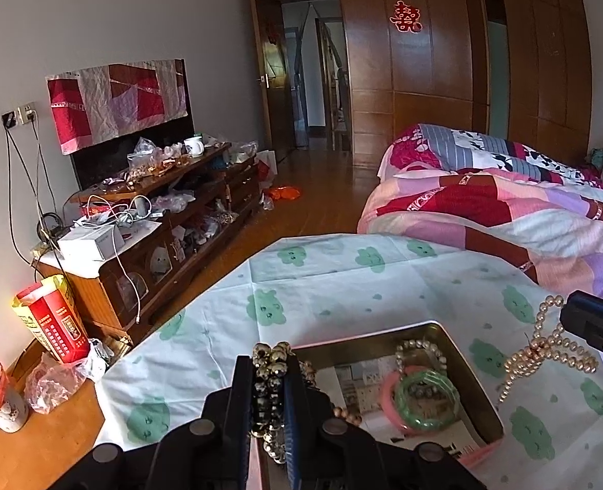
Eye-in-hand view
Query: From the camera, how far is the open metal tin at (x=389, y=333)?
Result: 0.294 metres
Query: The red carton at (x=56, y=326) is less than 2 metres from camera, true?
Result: Yes
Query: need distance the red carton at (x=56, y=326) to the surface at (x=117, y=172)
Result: 0.750 metres
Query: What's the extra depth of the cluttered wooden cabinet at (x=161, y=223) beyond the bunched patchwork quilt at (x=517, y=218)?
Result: 0.426 metres
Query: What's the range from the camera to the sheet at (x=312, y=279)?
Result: 0.437 metres
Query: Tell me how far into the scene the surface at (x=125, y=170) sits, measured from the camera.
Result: 1.304 metres
